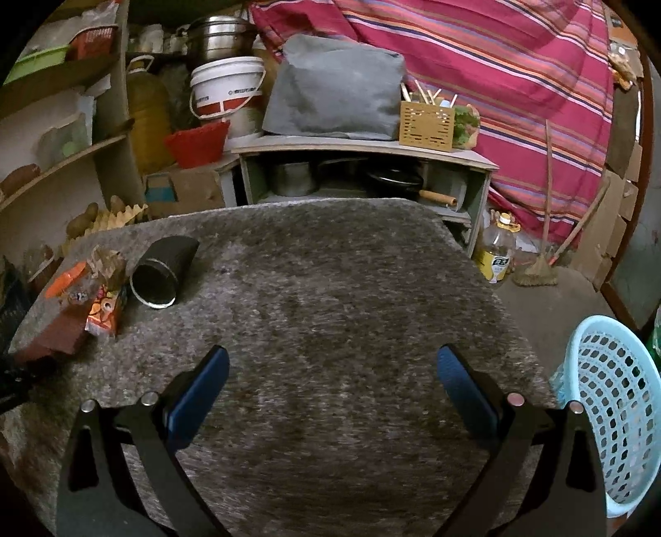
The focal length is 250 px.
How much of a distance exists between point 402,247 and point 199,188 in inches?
23.49

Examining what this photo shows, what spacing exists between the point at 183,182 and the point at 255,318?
626 mm

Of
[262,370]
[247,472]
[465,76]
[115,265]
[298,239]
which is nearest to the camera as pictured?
[247,472]

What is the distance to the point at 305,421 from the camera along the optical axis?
0.473 ft

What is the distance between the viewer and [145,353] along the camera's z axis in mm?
179

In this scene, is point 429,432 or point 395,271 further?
point 395,271

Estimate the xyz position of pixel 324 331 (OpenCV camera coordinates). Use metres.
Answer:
(-0.006, 0.049, 0.205)

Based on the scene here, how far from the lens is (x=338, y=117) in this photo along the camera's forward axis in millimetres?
662

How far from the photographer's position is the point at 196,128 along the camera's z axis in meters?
0.612

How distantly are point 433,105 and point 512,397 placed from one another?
715mm

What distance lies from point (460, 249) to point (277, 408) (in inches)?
10.96

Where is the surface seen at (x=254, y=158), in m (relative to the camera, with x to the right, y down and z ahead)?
(-0.247, -0.359, 0.730)

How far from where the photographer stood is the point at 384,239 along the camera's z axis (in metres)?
0.312

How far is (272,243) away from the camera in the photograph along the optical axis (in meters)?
0.314

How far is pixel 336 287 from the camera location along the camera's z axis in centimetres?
24.7

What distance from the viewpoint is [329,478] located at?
4.40 inches

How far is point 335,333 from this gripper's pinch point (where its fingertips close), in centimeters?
7.5

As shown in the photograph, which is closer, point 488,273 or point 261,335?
point 261,335

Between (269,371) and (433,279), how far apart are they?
0.179m

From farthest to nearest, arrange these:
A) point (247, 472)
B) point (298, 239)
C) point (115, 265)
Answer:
point (298, 239), point (115, 265), point (247, 472)

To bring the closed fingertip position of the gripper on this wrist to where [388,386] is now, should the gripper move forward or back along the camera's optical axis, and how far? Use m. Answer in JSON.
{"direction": "forward", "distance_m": 0.033}

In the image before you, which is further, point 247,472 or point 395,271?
point 395,271

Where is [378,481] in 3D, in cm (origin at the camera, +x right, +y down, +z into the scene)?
(2.7, 12.2, 10.9)

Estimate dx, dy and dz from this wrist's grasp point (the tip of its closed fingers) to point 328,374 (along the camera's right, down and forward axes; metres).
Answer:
(-0.003, 0.037, 0.044)

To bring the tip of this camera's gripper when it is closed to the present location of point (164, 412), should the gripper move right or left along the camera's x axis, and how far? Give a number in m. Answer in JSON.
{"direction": "left", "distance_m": 0.054}

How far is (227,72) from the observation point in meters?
0.632

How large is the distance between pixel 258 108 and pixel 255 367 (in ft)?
3.167
